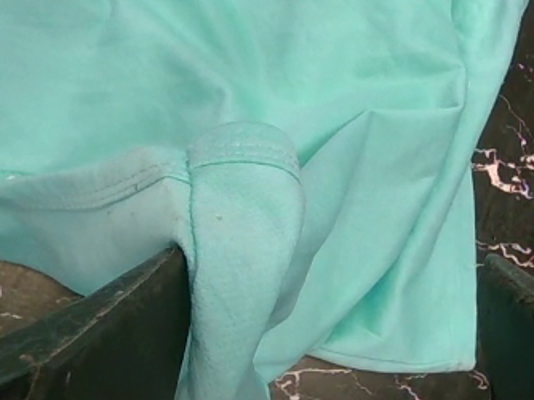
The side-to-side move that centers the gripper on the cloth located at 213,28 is 0.061 meters left.
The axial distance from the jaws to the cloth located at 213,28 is 0.178 meters.
